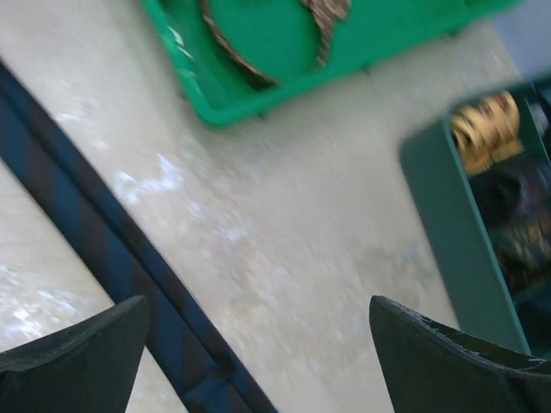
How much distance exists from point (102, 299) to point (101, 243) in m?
0.046

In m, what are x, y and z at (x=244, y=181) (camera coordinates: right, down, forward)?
(-0.030, -0.023, 0.348)

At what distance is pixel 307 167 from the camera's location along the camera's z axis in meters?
0.367

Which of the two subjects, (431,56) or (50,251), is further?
(431,56)

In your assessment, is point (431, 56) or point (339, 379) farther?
point (431, 56)

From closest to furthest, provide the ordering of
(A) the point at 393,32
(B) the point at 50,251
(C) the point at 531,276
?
(B) the point at 50,251
(C) the point at 531,276
(A) the point at 393,32

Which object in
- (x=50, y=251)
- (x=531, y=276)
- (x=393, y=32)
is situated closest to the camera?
(x=50, y=251)

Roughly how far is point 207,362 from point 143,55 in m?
0.280

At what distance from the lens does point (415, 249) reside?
38.6cm

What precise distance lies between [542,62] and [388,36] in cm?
18.3

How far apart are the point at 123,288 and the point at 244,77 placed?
0.217 m

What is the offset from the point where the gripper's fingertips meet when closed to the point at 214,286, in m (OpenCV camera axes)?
(-0.047, 0.033, 0.183)

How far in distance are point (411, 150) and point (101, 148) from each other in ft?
0.946

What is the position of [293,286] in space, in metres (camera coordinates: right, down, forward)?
(0.016, 0.075, 0.348)

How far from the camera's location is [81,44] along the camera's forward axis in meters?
0.323

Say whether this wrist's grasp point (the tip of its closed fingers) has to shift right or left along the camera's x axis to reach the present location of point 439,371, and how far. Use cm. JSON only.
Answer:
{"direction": "right", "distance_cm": 4.6}

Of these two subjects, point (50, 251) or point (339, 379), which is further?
point (339, 379)

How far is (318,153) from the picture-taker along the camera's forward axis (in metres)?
0.372

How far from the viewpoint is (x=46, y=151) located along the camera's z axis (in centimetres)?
30.4

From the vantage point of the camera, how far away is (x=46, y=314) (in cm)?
29.0

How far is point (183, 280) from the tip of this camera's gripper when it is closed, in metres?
0.193

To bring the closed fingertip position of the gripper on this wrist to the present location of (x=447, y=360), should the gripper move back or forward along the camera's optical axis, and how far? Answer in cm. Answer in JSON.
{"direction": "back", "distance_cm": 6.0}

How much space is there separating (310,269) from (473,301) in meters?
0.152

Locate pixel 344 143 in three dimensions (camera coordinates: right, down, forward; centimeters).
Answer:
(7.0, -6.4, 38.1)

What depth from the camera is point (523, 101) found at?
14.01 inches

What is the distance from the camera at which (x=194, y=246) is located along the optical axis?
328mm

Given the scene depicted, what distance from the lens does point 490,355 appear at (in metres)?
0.085
